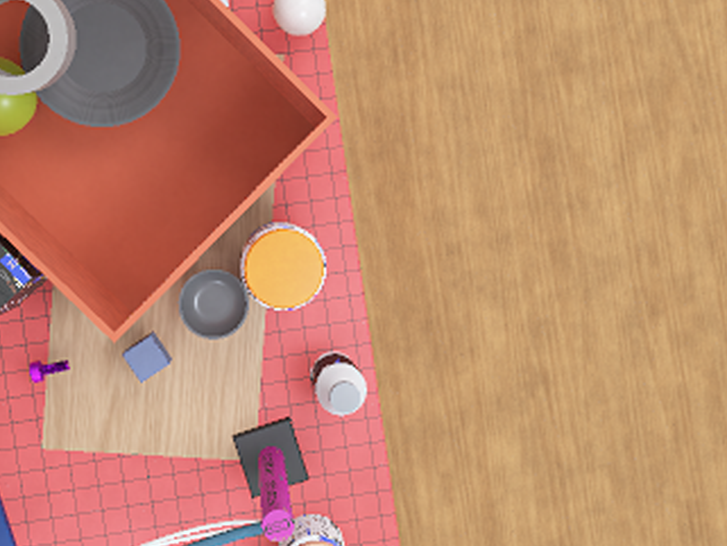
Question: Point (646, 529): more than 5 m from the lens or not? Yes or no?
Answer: no

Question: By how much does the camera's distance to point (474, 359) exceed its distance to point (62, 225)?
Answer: Compared with point (62, 225), point (474, 359) is farther from the lens by 0.74 m.

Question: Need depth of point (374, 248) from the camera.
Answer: Point (374, 248) has a depth from the camera of 1.88 m.

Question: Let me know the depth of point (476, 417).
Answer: The z-distance from the camera to point (476, 417) is 1.92 m.

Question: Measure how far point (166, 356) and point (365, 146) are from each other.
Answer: The real-world distance between point (166, 356) and point (365, 146) is approximately 0.79 m.

